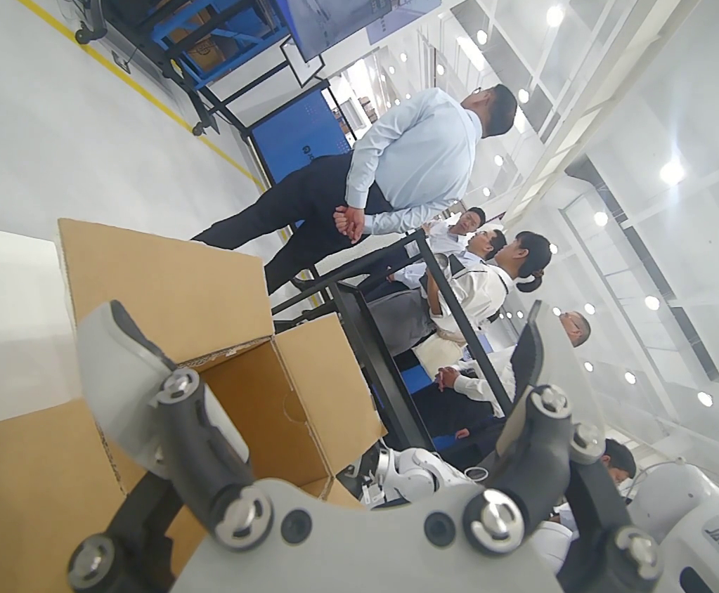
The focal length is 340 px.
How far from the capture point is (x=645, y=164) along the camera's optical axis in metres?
4.367

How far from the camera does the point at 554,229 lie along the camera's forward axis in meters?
6.368

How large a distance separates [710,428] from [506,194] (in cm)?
498.7

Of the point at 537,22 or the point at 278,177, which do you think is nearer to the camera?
the point at 278,177

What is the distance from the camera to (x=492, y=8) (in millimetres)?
4287

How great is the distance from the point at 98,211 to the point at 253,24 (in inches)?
85.86

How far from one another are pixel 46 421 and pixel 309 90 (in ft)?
12.733

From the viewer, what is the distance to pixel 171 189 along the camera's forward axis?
1885 mm

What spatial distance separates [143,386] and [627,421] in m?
7.706

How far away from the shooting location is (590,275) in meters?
5.975

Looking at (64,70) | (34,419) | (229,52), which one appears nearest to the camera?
(34,419)

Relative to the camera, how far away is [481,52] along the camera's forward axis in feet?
15.953

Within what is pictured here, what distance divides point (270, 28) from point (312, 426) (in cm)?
292.5

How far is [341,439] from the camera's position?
1.766 ft

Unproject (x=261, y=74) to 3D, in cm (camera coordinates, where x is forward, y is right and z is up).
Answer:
(309.8, -93.0, 209.7)

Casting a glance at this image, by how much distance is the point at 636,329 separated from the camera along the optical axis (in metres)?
5.594

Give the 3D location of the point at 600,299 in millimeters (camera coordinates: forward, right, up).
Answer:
(5937, 4423, -61)

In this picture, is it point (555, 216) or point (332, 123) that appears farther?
point (555, 216)

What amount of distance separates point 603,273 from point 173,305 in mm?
7206

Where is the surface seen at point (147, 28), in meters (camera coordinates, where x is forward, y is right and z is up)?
(2.081, -1.387, 1.752)

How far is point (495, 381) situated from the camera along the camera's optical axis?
1044mm

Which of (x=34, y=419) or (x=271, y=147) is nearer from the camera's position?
(x=34, y=419)

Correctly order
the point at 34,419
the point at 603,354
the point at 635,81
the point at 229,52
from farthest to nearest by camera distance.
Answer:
the point at 603,354, the point at 635,81, the point at 229,52, the point at 34,419
